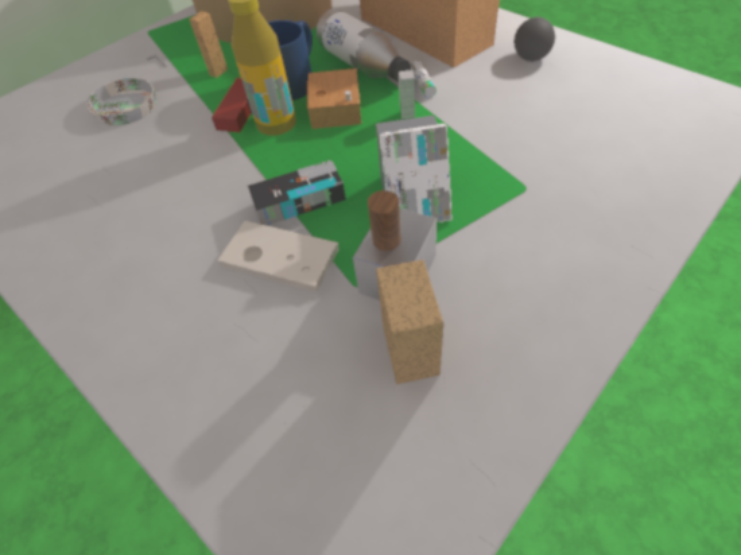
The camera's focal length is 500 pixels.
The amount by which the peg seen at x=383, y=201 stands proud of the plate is 48 mm.
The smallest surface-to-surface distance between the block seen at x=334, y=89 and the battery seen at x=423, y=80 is 79 mm.
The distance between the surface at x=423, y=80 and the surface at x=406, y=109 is 66 mm.
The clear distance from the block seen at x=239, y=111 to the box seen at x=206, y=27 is 55 mm.
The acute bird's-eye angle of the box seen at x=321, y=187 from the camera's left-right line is 21 degrees.
